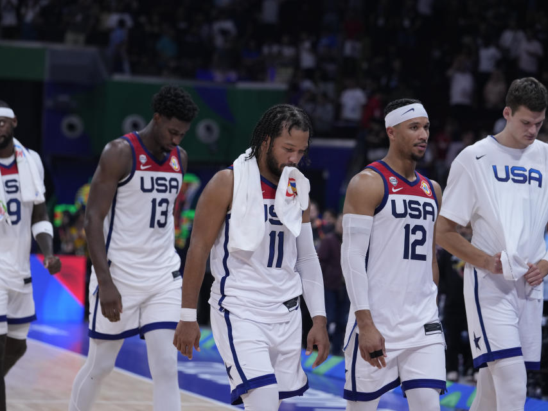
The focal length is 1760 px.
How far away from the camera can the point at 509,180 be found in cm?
1070

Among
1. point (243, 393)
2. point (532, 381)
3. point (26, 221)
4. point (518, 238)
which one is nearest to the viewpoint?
point (243, 393)

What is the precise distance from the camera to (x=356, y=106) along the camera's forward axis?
36.6 m

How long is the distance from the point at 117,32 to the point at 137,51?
779 millimetres

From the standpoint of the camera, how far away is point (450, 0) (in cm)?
3997

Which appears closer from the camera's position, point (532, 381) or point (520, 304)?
point (520, 304)

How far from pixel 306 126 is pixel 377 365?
1.32 metres

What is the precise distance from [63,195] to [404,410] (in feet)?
86.0

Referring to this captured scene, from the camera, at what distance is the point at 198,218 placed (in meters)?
9.01

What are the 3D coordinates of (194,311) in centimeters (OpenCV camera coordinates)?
(-39, 53, 876)

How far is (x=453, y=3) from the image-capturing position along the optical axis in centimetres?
3972

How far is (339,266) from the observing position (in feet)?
74.6

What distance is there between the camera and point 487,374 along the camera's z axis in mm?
10806

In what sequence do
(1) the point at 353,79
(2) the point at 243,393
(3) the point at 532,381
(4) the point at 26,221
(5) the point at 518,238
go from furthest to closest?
(1) the point at 353,79 > (3) the point at 532,381 > (4) the point at 26,221 > (5) the point at 518,238 > (2) the point at 243,393

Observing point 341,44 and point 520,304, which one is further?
point 341,44

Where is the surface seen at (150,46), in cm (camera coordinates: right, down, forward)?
(-277, -357, 3953)

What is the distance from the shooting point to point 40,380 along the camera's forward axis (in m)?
17.9

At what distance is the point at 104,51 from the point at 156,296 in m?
28.3

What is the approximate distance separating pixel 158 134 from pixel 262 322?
9.76 feet

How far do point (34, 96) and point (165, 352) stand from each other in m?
30.0

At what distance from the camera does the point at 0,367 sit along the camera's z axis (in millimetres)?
12232

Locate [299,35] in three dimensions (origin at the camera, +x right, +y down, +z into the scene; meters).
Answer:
(0.60, -3.98, 41.31)

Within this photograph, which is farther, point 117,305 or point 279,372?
point 117,305
